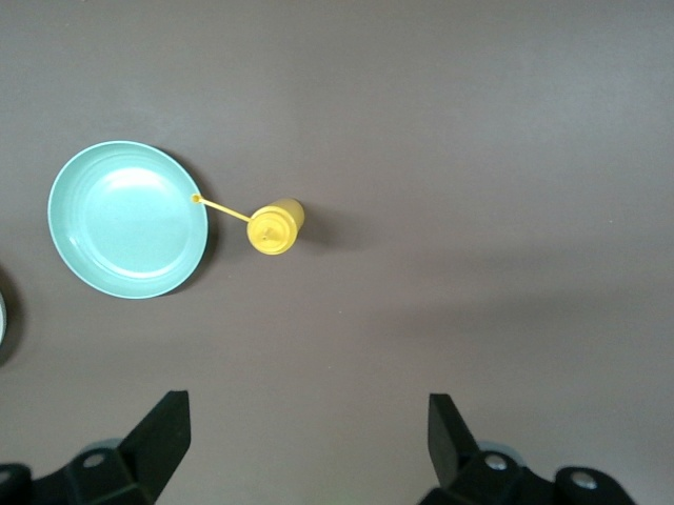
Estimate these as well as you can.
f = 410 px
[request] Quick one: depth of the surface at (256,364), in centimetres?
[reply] 57.2 centimetres from the camera.
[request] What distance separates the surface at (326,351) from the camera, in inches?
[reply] Roughly 22.4 inches from the viewpoint.
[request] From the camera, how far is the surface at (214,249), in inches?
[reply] It's roughly 21.2 inches from the lens.
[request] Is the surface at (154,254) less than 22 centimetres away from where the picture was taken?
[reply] No.
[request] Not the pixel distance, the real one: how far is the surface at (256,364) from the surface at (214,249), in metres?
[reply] I get 0.172 metres.
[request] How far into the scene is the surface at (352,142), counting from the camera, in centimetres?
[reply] 51.4 centimetres or so.
